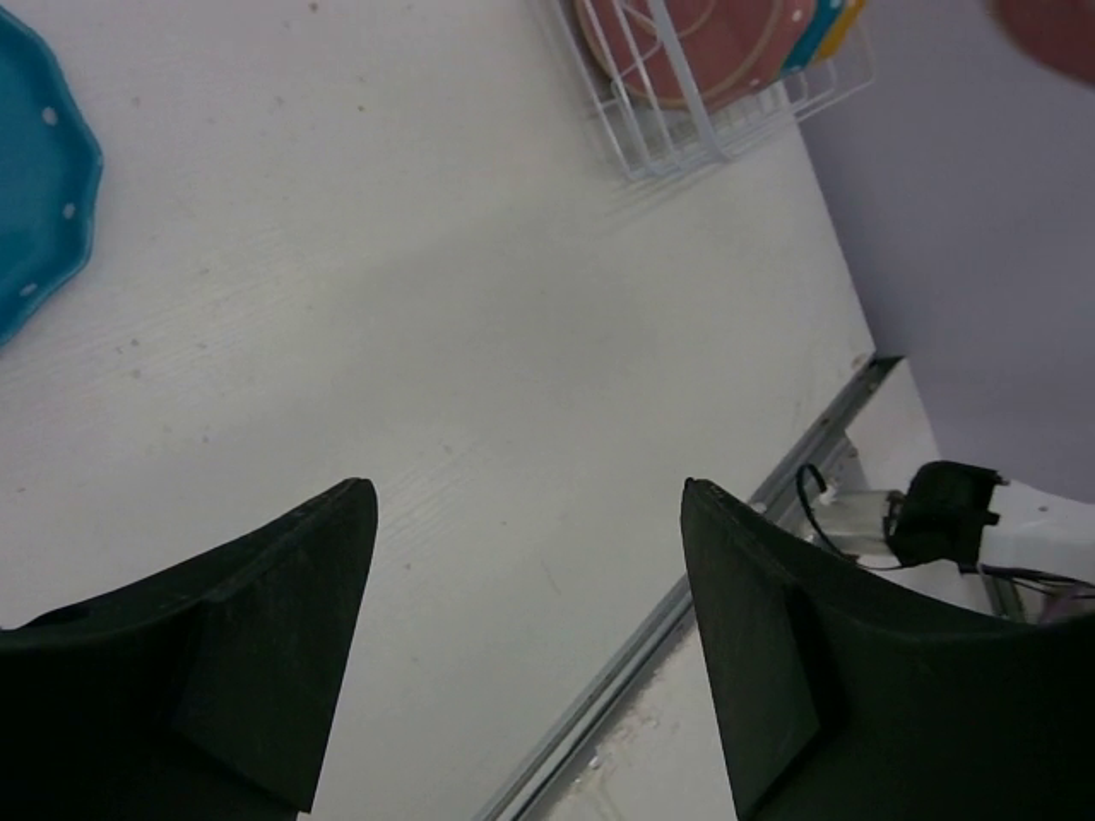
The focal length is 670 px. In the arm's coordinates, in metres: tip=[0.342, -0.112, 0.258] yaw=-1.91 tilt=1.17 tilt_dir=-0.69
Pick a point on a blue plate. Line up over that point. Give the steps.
Blue plate: pixel (52, 158)
Where the gripper would land: (231, 514)
Error right in the image ≈ -0.092 m
Error up in the image ≈ 0.158 m
Image right, in the arm's axes = (cos(yaw), sin(yaw)) = (cos(-1.91), sin(-1.91)) = (-0.333, -0.943)
Image up, in the arm's axes = (-sin(yaw), cos(yaw)) = (0.943, -0.333)
Move = error right * image right + error up * image up = -0.092 * (-0.333, -0.943) + 0.158 * (0.943, -0.333) = (0.180, 0.034) m
Target = tip + move = (0.342, -0.112) + (0.180, 0.034) = (0.522, -0.078) m
Length of the move = sqrt(0.180^2 + 0.034^2) = 0.183 m
Lined up before the move (within 0.02 m)? 0.183 >= 0.02, so no
